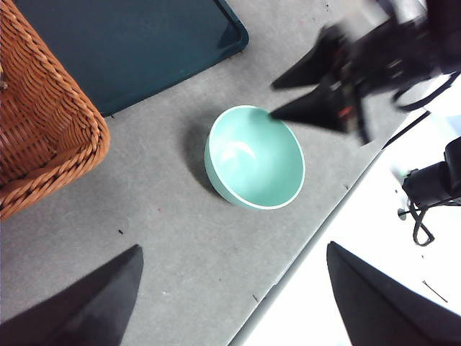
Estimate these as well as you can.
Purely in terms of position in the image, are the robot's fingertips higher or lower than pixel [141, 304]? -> In the image, the robot's fingertips appear higher than pixel [141, 304].
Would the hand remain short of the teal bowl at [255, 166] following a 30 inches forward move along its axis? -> No.
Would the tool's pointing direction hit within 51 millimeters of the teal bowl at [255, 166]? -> No.
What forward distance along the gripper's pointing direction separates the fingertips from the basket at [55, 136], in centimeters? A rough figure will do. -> Something like 18 centimeters.
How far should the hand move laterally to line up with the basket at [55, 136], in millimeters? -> It's 163 millimeters left.
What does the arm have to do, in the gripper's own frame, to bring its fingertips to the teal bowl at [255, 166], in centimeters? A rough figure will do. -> Move 2 centimeters right, 6 centimeters down and 28 centimeters forward.
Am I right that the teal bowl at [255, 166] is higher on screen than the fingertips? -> Yes.
